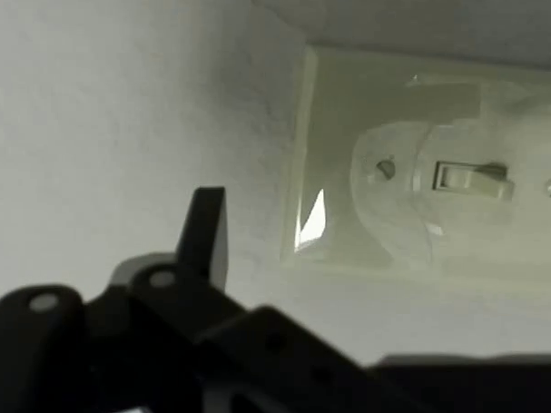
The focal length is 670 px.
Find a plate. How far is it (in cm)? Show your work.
Location: (371, 235)
Edge pixels: (461, 286), (484, 66)
Size in pixels = √((484 - 461)² + (286 - 66)²) = 221 px
Real size ≈ 8.0 cm
Depth = focal length · real size / size in pixels = 670 · 8.0 / 221 = 24.3 cm
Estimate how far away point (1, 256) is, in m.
0.238
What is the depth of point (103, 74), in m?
0.226
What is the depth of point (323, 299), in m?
0.244
